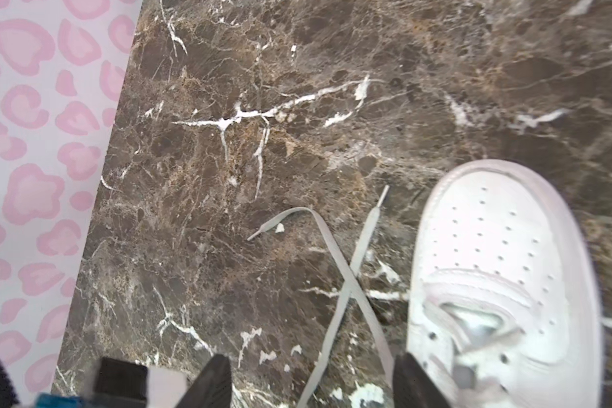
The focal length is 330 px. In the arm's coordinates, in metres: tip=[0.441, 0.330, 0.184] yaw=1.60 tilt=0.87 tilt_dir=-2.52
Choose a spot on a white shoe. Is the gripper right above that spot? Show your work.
White shoe: at (504, 317)
Going straight down, the gripper lands at: (414, 318)
Gap right in the image ≈ 0.044 m
Gap up in the image ≈ 0.005 m
Image right, in the arm's axes = (cos(yaw), sin(yaw)) = (cos(1.60), sin(1.60)) = (-0.029, 1.000)
Image up, in the arm's axes = (-sin(yaw), cos(yaw)) = (-1.000, -0.029)
Move = gap right × image right + gap up × image up = 0.044 × (-0.029, 1.000) + 0.005 × (-1.000, -0.029) = (-0.006, 0.044) m
New position = tip + move = (0.441, 0.330) + (-0.006, 0.044) = (0.435, 0.374) m
Length of the move = √((-0.006)² + 0.044²) = 0.044 m
Lined up (within 0.02 m)? 0.044 ≥ 0.02, so no
